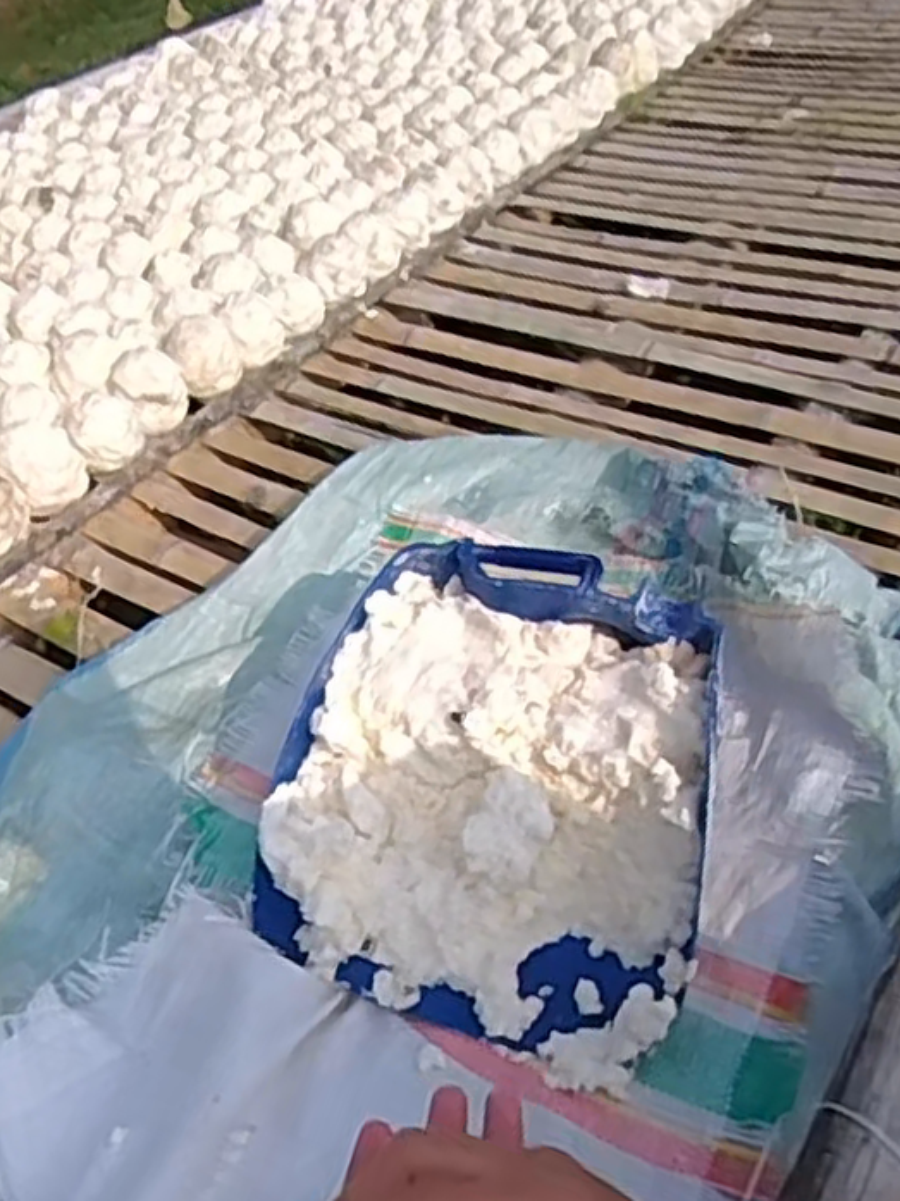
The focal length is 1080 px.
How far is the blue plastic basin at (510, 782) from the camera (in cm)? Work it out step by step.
Endpoints: (560, 548), (560, 1087)
Physical span ≈ 38.6 cm
Span in the image = 1087 - 548 = 539 px
Distance = focal length * physical span / span in the image = 1080 * 38.6 / 539 = 77.3 cm
